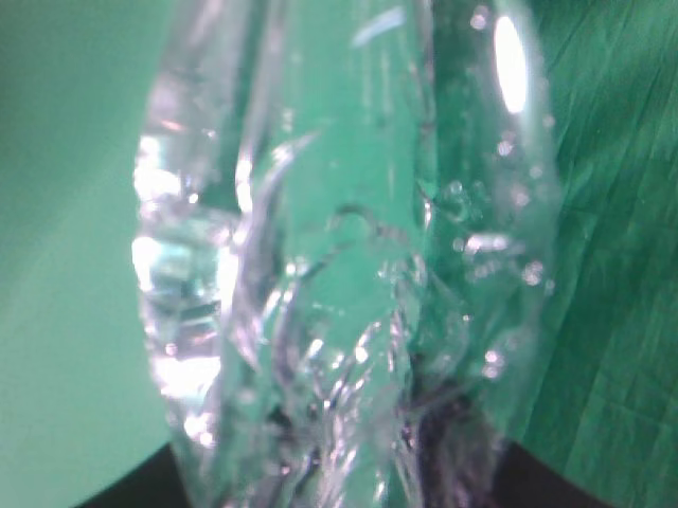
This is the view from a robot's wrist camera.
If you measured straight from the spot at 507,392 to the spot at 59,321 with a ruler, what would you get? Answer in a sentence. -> The spot at 507,392 and the spot at 59,321 sit about 11.7 inches from each other.
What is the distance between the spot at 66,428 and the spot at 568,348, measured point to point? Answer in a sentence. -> The spot at 66,428 and the spot at 568,348 are 12.3 inches apart.
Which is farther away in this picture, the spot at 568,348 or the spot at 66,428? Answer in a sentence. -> Depth comparison of the spot at 568,348 and the spot at 66,428: the farther is the spot at 568,348.
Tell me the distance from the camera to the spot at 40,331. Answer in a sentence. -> The depth of the spot at 40,331 is 7.5 inches.
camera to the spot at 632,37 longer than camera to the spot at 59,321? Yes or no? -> Yes
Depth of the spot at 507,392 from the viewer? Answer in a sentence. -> The picture puts the spot at 507,392 at a depth of 14.7 inches.
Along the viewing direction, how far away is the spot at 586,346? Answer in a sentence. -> The z-distance from the camera to the spot at 586,346 is 14.3 inches.
